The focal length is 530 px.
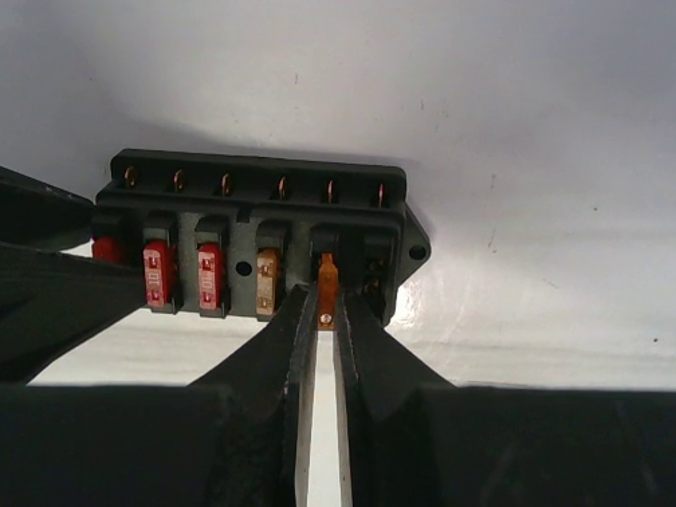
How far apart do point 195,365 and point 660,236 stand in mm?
177

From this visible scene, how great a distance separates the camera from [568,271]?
18.3cm

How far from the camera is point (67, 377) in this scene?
0.722 ft

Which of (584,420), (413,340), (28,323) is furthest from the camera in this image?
(413,340)

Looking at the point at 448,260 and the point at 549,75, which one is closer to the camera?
the point at 549,75

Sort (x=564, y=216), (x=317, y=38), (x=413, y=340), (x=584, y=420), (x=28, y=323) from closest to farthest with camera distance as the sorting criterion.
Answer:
(x=584, y=420) → (x=28, y=323) → (x=317, y=38) → (x=564, y=216) → (x=413, y=340)

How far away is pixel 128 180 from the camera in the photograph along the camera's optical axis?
0.158 metres

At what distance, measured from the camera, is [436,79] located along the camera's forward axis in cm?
15.6

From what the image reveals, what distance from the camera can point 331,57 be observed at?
0.508 feet

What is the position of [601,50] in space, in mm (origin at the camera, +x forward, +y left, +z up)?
(150, -76, 59)

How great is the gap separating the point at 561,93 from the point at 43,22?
0.158m

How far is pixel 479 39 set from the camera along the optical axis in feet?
0.493

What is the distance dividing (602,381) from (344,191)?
0.129m

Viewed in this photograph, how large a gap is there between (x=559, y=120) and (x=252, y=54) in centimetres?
9.5

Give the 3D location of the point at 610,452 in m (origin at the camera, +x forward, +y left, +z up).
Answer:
(0.032, -0.016, -0.012)

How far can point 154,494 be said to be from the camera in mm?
31

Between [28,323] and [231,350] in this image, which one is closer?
[28,323]

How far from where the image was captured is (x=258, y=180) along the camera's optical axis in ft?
0.523

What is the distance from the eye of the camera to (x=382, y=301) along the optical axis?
15.8cm

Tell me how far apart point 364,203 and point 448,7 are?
0.199ft

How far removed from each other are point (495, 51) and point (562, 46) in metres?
0.019

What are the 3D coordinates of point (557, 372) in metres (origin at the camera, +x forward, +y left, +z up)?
(0.203, -0.084, -0.045)

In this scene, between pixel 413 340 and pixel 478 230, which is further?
pixel 413 340
